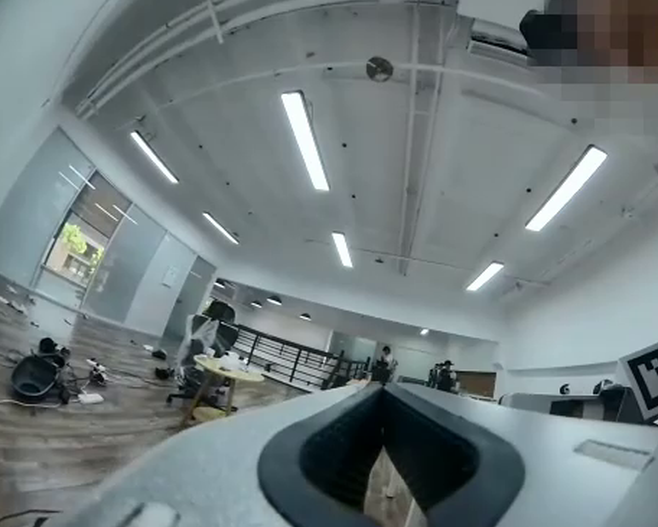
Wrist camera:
Question: How far into the scene is the point at (374, 280), counting from the camera? Roughly is fine. Say it as you would aloud.
Answer: Five hundred thirty-five centimetres.

Question: Of the point at (368, 283) and the point at (339, 185), is the latter farther from the camera?
Answer: No.

Question: Is the point at (260, 396) nearer to the point the photo was taken from than the point at (287, 231)?
Answer: Yes.

Question: I'm checking: the point at (424, 238) further than 200 centimetres from the camera?
Answer: Yes.

Question: i need the depth for the point at (237, 191)
Roughly is fine. Say it as you would aloud.
Answer: Four hundred ninety centimetres.

